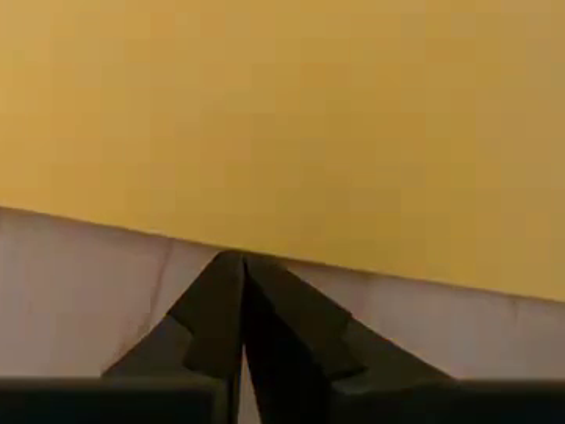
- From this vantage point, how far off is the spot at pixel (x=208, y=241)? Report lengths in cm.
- ~10.6 cm
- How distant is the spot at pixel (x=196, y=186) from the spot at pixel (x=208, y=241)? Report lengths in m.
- ~0.012 m
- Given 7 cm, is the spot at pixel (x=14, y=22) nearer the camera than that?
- no
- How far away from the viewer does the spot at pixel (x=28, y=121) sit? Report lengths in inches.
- ~4.4 in
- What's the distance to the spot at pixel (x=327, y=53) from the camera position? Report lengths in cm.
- ~11.4 cm
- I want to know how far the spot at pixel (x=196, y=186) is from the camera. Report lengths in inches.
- ~4.3 in
